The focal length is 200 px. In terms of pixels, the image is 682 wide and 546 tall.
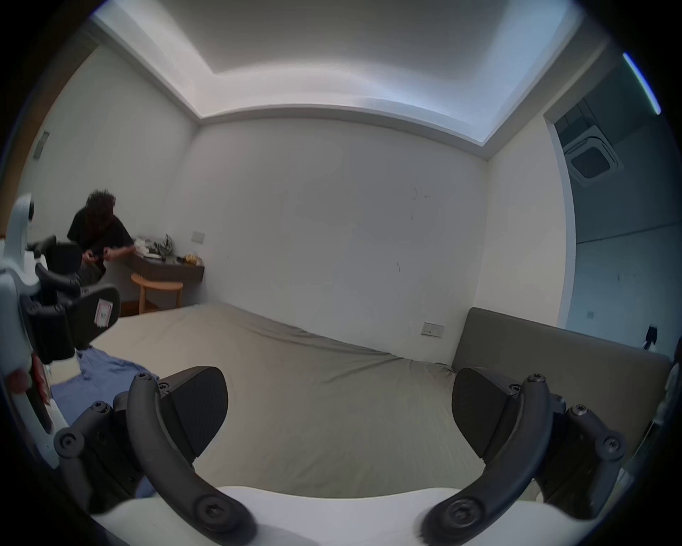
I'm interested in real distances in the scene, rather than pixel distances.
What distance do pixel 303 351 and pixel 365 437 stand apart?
68.1 centimetres

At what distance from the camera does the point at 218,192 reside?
1592 millimetres

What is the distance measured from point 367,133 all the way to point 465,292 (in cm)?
156.1

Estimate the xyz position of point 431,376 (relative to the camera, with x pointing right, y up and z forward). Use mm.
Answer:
(592, -675, 1127)

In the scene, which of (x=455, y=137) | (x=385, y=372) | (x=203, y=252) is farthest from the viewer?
(x=203, y=252)

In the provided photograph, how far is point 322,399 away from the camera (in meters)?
0.705

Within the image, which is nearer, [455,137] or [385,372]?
[385,372]

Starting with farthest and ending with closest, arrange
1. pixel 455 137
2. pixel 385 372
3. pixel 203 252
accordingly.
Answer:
pixel 203 252 > pixel 455 137 > pixel 385 372

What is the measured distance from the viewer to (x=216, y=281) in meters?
1.568

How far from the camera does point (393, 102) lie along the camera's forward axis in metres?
1.384

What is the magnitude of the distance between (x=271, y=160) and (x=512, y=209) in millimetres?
1984

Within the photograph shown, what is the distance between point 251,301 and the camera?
1532 millimetres

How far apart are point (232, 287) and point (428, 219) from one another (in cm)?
169.2

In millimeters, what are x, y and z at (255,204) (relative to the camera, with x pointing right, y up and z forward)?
(-725, 580, 1549)

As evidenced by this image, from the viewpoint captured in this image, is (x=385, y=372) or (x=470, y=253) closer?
(x=385, y=372)

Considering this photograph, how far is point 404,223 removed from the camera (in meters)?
1.445

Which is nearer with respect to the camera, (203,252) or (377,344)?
(377,344)

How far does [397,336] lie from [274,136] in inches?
81.07

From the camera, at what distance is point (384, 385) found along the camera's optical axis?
0.921 metres

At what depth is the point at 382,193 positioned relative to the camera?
1.464m

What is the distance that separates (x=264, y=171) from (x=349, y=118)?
2.963ft

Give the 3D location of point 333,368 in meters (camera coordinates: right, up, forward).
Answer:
(-0.044, -0.506, 0.997)

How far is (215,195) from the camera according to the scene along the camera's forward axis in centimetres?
159.3
